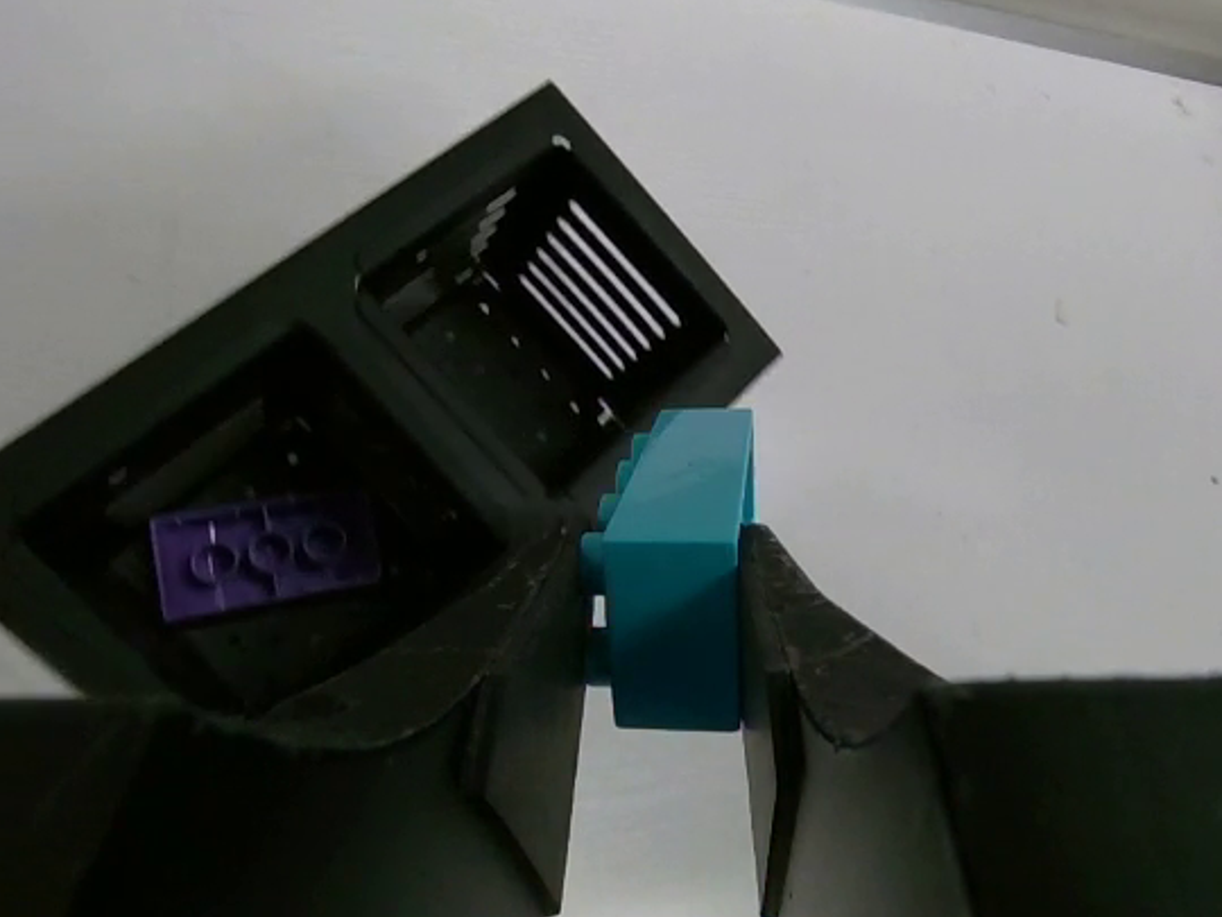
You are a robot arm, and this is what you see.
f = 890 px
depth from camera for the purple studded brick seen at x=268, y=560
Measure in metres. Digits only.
0.280
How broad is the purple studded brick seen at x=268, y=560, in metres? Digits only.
0.032
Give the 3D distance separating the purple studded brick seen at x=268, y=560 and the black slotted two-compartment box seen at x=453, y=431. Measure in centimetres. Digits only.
10.0
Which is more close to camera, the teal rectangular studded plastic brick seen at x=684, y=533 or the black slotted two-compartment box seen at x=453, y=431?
teal rectangular studded plastic brick
